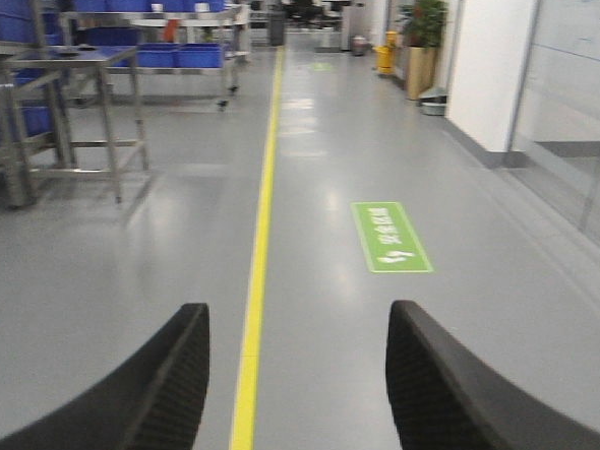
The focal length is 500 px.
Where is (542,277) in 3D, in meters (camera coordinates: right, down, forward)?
(1.015, 0.221, 2.131)

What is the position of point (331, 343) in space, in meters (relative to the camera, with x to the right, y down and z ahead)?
(0.103, 0.396, 1.683)

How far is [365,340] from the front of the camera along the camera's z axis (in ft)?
5.557

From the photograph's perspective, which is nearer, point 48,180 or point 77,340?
point 77,340

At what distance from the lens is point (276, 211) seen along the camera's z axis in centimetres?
271.9

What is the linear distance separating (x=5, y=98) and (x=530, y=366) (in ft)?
8.703

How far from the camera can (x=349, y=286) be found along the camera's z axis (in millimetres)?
2053

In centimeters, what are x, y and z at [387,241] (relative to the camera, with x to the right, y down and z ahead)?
(42.3, 7.9, 242.3)

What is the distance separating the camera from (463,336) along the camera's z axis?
1.770 m

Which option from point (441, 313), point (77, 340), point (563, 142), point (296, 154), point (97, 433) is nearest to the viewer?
point (97, 433)

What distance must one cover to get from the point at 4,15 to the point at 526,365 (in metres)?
3.056

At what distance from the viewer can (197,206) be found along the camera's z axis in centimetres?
278.7

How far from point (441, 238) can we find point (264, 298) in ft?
3.308

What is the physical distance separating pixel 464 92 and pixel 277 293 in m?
2.623

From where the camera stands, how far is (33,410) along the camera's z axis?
1.467m

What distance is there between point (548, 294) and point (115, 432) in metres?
2.212

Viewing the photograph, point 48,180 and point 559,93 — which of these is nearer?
point 559,93

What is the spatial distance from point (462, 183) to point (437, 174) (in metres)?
0.198

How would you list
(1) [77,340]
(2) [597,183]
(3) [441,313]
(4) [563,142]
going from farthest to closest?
(4) [563,142], (2) [597,183], (3) [441,313], (1) [77,340]

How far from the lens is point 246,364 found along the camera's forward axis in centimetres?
157.8

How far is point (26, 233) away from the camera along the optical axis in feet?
8.181

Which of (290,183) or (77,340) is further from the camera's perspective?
(290,183)

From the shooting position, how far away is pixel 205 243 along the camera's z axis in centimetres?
236.7
